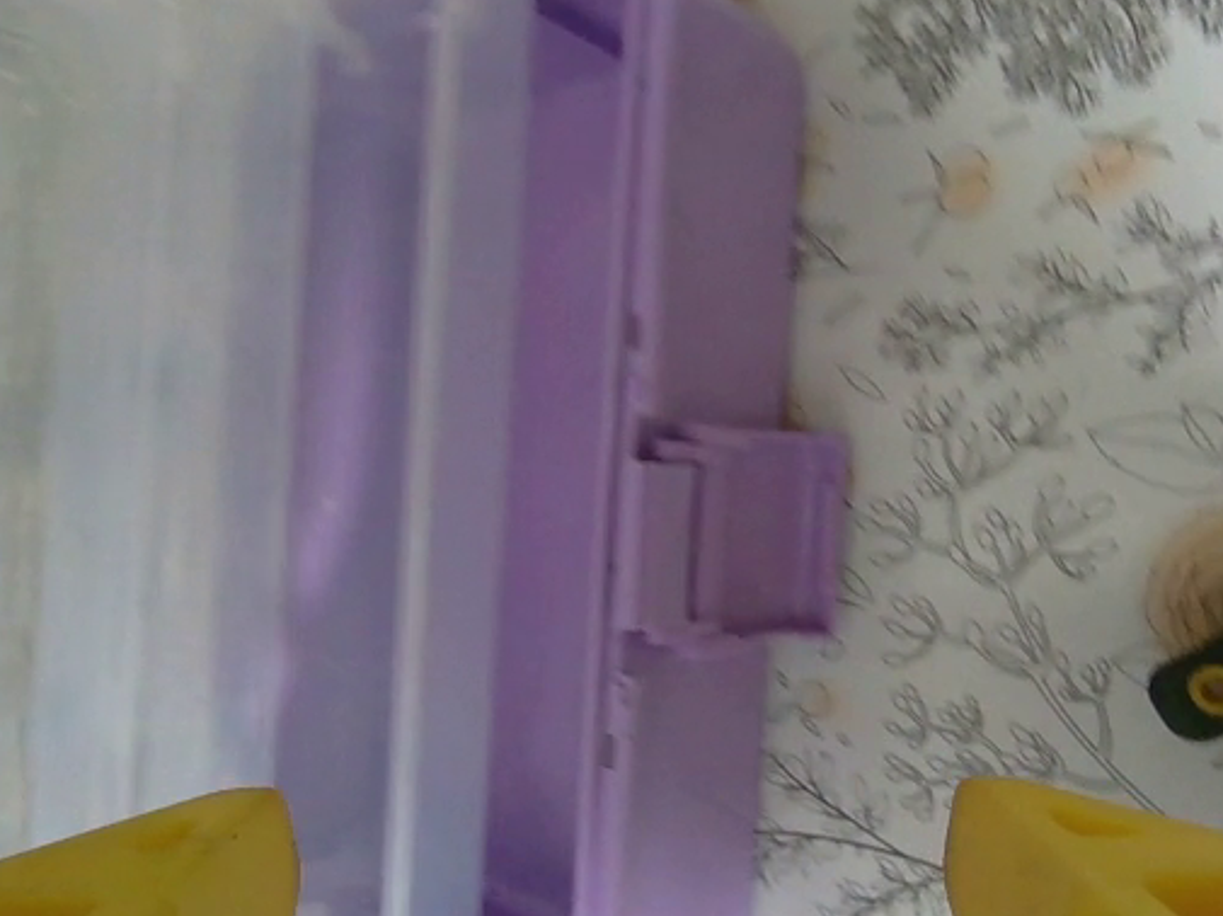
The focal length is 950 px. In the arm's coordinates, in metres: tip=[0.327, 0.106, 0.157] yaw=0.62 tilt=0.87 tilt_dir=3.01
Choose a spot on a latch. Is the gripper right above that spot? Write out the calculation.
Latch: pixel (735, 512)
Where the gripper would land: (1050, 688)
Offset right in the image ≈ -0.049 m
Offset up in the image ≈ 0.038 m
Image right, in the arm's axes = (cos(yaw), sin(yaw)) = (cos(0.62), sin(0.62)) = (0.814, 0.581)
Image up, in the arm's axes = (-sin(yaw), cos(yaw)) = (-0.581, 0.814)
Move = offset right * image right + offset up * image up = -0.049 * (0.814, 0.581) + 0.038 * (-0.581, 0.814) = (-0.062, 0.002) m
Goal = tip + move = (0.327, 0.106) + (-0.062, 0.002) = (0.265, 0.108) m
Length of the move = sqrt((-0.062)^2 + 0.002^2) = 0.062 m
Lined up (within 0.02 m)? 0.062 >= 0.02, so no
